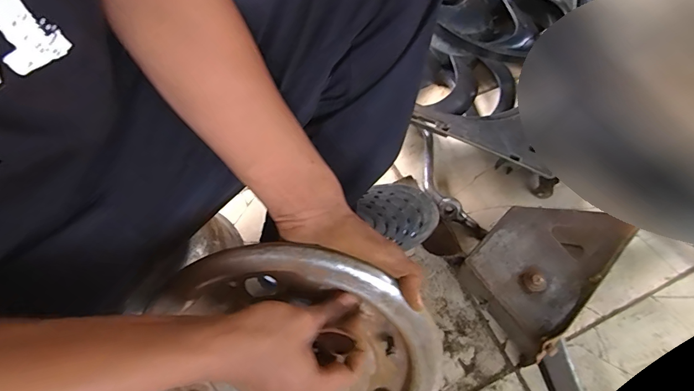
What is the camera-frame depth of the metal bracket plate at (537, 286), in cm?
52.1
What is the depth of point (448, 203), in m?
0.60
